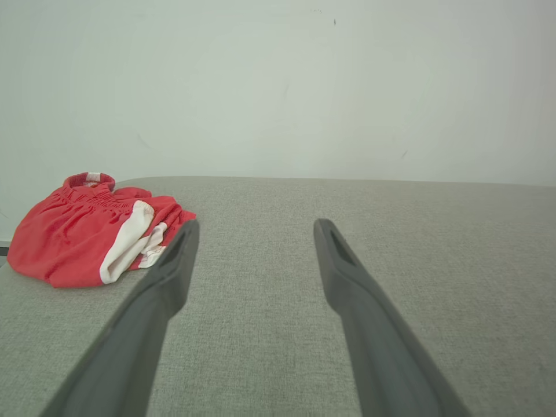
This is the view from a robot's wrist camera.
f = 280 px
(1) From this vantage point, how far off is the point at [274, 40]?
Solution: approximately 54 cm
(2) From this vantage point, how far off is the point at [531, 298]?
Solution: approximately 25 cm
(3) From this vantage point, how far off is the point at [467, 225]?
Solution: approximately 35 cm
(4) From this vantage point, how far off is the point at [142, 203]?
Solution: approximately 32 cm
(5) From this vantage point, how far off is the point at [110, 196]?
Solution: approximately 34 cm
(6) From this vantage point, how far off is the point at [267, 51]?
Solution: approximately 55 cm
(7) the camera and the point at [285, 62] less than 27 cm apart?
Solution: nope
